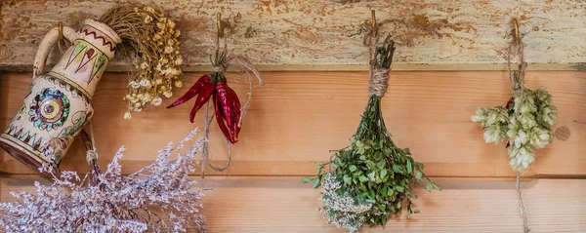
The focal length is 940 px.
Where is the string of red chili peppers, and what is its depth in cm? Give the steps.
Position in the image: (220, 99)
Edge pixels: (204, 175), (226, 21)
Size in the image = sqrt((226 - 204)^2 + (175 - 21)^2) = 156 px
Real size: about 22.8 cm
Depth = focal length * real size / size in the image = 940 * 22.8 / 156 = 137.4 cm
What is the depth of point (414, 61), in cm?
142.2
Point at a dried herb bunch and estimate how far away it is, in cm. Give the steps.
Position in the image: (146, 53)
Edge pixels: (137, 5), (158, 104)
Size in the image = sqrt((158 - 137)^2 + (104 - 5)^2) = 101 px
Real size: about 15.0 cm
Depth = focal length * real size / size in the image = 940 * 15.0 / 101 = 139.6 cm
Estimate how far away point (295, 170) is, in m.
1.436
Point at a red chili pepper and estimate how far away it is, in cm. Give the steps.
Position in the image: (227, 109)
Edge pixels: (221, 83), (234, 142)
Size in the image = sqrt((234 - 221)^2 + (142 - 83)^2) = 60 px
Real size: about 8.9 cm
Depth = focal length * real size / size in the image = 940 * 8.9 / 60 = 139.4 cm
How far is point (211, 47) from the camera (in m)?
1.428
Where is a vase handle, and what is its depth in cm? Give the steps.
Position in the image: (49, 47)
Edge pixels: (32, 77), (67, 26)
Size in the image = sqrt((67 - 32)^2 + (77 - 26)^2) = 62 px
Real size: about 9.0 cm
Depth = focal length * real size / size in the image = 940 * 9.0 / 62 = 136.5 cm
